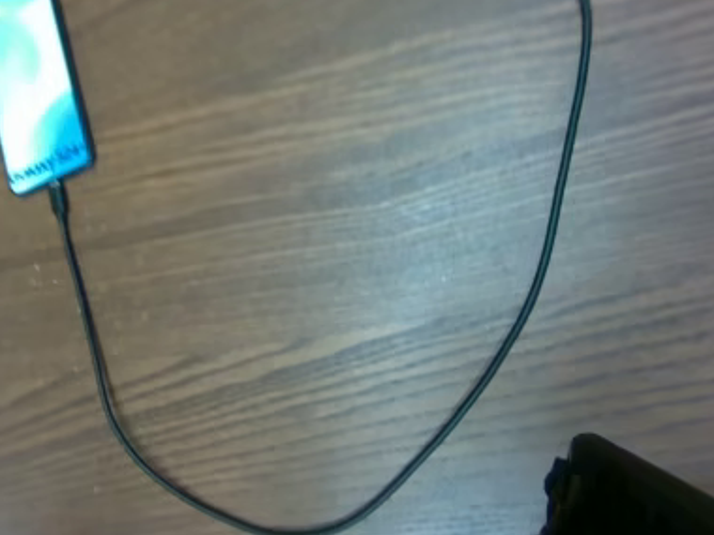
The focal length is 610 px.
the phone at (38,109) left-right offset from the jaws - 6.7 inches to the left
forward gripper travel left to the phone at (38,109) - 14.5 inches
